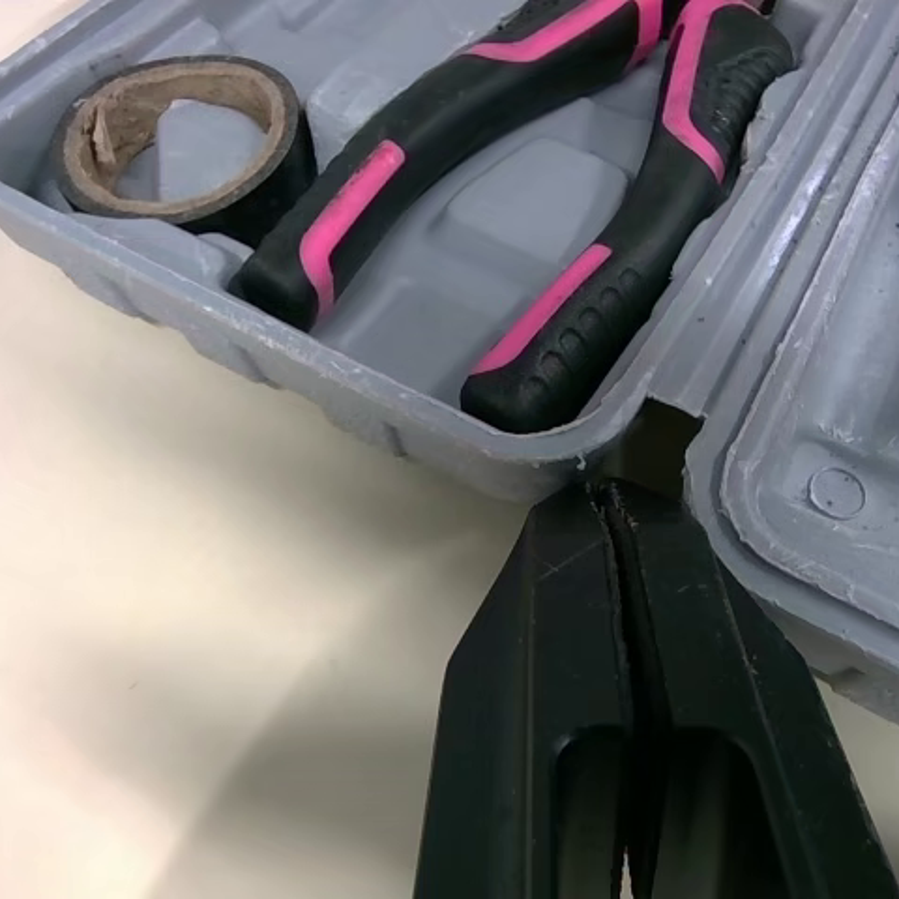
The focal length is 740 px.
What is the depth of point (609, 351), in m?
0.10
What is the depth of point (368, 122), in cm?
12.2
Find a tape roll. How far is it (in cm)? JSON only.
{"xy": [182, 124], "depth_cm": 12.9}
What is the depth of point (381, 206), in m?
0.11
